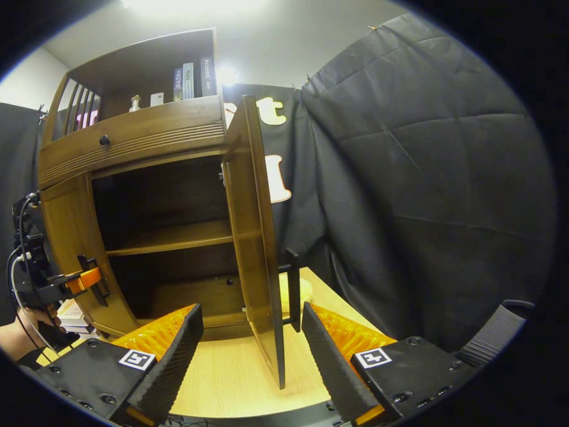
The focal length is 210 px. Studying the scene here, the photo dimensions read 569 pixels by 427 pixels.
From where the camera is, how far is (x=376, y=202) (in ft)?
2.728

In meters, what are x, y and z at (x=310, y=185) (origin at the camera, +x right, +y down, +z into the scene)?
(0.161, -0.193, 1.220)

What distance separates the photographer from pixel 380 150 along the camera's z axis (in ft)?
2.361

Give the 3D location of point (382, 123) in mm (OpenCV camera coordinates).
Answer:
(399, -394, 667)

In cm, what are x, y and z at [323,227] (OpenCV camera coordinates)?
(23.5, 9.5, 120.9)

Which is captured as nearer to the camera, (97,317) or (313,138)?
(97,317)

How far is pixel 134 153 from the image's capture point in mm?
338

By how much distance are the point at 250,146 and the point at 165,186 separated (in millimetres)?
696

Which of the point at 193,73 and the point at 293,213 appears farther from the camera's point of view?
the point at 293,213

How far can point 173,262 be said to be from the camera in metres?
0.768

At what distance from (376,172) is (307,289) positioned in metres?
0.581

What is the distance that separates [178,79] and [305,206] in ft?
3.239

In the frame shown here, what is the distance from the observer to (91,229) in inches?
11.82

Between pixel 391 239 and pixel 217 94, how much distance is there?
2.780ft

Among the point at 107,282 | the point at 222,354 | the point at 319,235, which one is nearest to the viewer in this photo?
the point at 107,282

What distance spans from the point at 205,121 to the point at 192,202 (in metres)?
0.444

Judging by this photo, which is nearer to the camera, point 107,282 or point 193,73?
point 107,282

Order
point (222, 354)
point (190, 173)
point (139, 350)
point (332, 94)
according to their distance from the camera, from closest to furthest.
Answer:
1. point (139, 350)
2. point (222, 354)
3. point (190, 173)
4. point (332, 94)

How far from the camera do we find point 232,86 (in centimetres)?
109.4

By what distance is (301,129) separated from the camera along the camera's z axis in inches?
48.50

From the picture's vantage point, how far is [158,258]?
74.7cm

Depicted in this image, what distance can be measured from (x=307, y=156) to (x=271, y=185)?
12.70 inches

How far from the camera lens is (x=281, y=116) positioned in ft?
3.990
